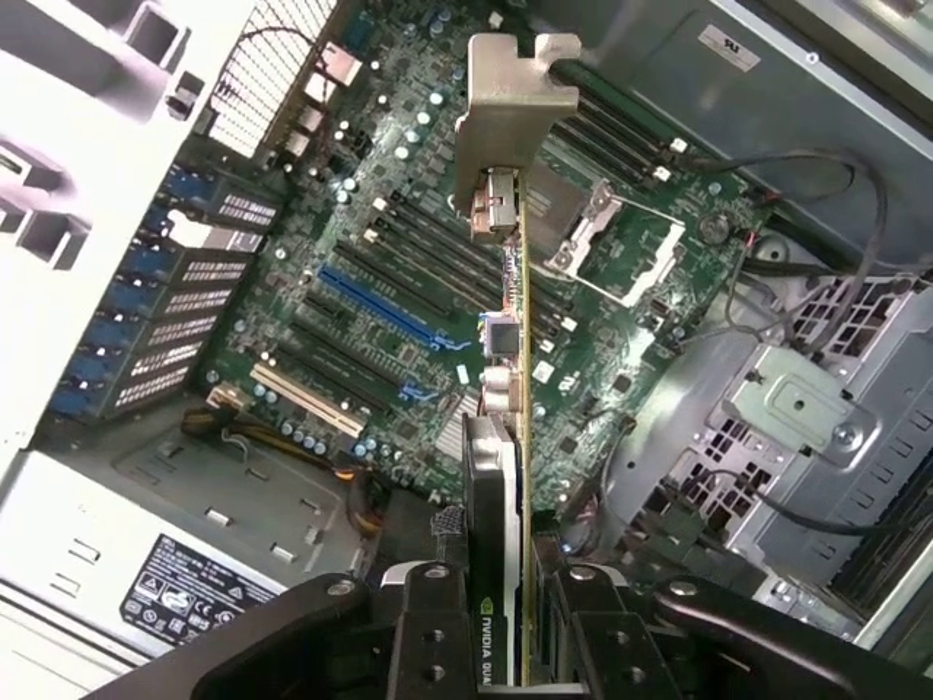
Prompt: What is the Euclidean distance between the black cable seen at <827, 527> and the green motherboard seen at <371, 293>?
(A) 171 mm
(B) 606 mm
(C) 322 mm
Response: C

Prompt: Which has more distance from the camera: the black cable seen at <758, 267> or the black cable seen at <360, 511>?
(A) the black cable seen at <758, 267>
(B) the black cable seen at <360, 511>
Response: A

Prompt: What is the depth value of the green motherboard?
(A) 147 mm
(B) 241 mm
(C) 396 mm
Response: C

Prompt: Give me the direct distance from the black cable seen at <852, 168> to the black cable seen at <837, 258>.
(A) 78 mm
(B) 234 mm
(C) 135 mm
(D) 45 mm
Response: C

